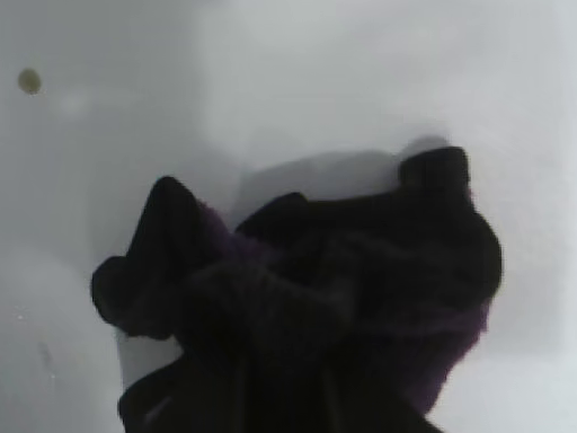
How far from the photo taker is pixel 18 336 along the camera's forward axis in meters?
0.159

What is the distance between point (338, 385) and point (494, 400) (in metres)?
0.079

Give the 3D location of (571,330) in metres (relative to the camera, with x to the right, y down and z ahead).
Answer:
(0.069, 0.028, 0.145)

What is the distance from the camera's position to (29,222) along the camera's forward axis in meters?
0.155

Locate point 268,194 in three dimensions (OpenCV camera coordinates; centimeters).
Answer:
(-0.5, -0.6, 14.8)

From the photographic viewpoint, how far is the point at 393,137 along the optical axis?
5.59 inches

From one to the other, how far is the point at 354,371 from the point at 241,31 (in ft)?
0.291

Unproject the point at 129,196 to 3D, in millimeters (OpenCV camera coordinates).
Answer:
(-42, -5, 151)

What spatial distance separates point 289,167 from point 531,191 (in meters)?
0.058

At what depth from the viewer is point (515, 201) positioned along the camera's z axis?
0.460 feet

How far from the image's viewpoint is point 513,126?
13.8cm

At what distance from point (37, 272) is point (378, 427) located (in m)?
0.115

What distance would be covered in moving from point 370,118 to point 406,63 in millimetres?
16

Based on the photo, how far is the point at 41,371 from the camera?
6.26 inches

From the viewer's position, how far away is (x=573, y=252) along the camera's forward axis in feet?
0.461

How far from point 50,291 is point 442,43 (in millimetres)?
121

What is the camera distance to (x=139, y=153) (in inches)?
5.86

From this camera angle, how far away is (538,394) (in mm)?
148
